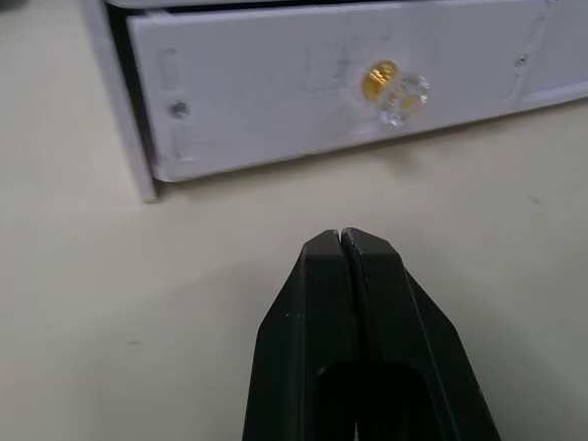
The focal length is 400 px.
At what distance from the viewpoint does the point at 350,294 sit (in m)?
0.069

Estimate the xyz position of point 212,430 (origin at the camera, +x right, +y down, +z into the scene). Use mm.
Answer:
(-17, 43, 82)

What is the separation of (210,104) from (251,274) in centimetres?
5.1

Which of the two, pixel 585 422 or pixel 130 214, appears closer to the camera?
pixel 585 422

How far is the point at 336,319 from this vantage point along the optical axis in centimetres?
6.4

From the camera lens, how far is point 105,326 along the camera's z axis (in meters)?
0.102

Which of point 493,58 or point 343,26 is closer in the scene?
point 343,26

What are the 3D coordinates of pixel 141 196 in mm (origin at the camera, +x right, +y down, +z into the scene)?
(-51, -8, 133)

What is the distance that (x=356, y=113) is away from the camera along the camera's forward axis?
0.452 feet

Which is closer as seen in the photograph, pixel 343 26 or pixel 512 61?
pixel 343 26

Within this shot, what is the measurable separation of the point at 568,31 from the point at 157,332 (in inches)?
7.88

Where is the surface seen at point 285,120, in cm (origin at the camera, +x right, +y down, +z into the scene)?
(-0.3, -3.3, 13.0)

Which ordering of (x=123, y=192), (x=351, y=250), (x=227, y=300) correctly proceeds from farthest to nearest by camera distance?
(x=123, y=192), (x=227, y=300), (x=351, y=250)

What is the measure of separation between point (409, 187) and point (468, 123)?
60 millimetres

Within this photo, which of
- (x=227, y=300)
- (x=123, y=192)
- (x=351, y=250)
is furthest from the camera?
(x=123, y=192)

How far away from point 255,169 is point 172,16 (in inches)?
2.40

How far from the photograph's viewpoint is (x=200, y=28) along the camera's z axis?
0.331 feet

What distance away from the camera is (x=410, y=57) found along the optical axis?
5.17 inches

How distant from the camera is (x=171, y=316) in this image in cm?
10.4

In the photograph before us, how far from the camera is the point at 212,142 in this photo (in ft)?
0.410

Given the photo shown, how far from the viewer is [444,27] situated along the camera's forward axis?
0.425ft

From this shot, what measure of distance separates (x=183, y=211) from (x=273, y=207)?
29 millimetres

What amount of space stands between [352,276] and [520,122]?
15.4cm
